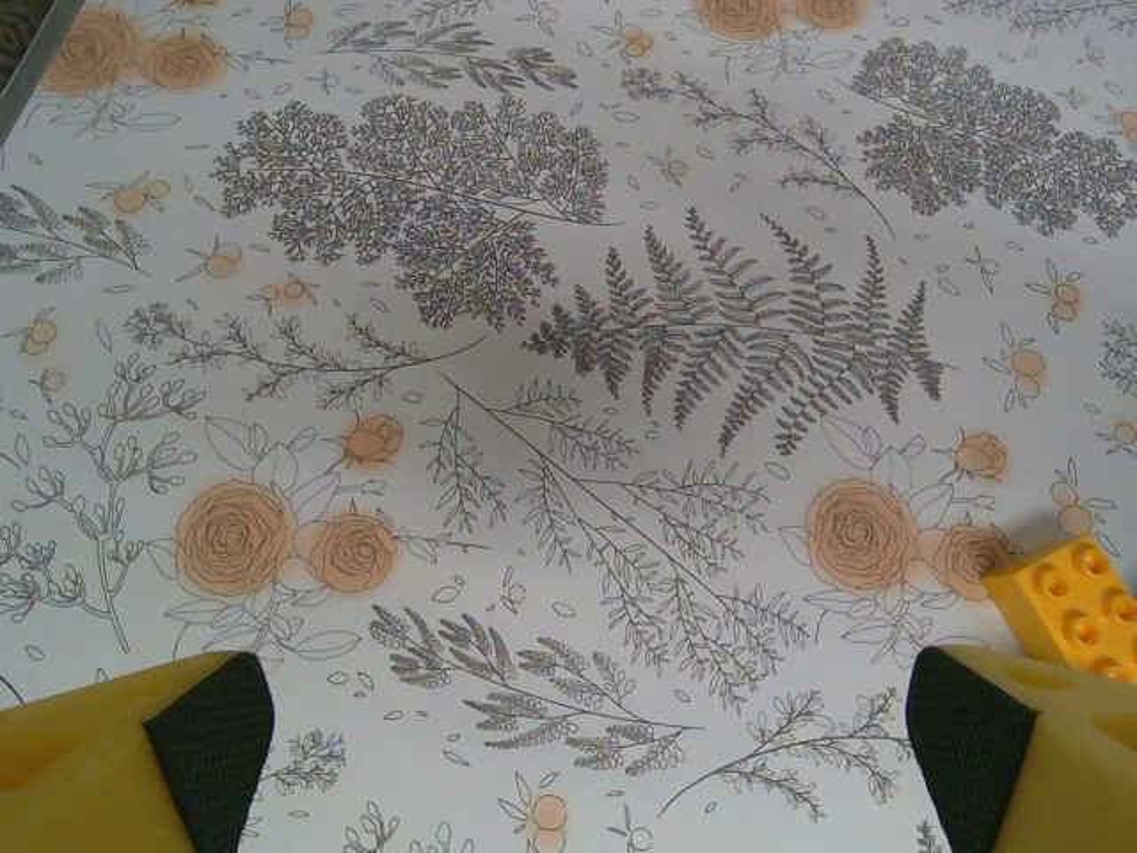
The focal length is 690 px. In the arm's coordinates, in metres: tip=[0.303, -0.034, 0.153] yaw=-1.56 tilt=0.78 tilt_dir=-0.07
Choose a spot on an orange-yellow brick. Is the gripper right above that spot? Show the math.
Orange-yellow brick: pixel (1075, 605)
Going straight down, the gripper lands at: (555, 668)
Gap right in the image ≈ 0.166 m
Gap up in the image ≈ 0.016 m
Image right, in the arm's axes = (cos(yaw), sin(yaw)) = (cos(-1.56), sin(-1.56)) = (0.011, -1.000)
Image up, in the arm's axes = (-sin(yaw), cos(yaw)) = (1.000, 0.011)
Move = gap right * image right + gap up * image up = 0.166 * (0.011, -1.000) + 0.016 * (1.000, 0.011) = (0.018, -0.166) m
New position = tip + move = (0.303, -0.034) + (0.018, -0.166) = (0.321, -0.200) m
Distance to move = sqrt(0.018^2 + (-0.166)^2) = 0.167 m
Lined up (within 0.02 m)? 0.167 >= 0.02, so no
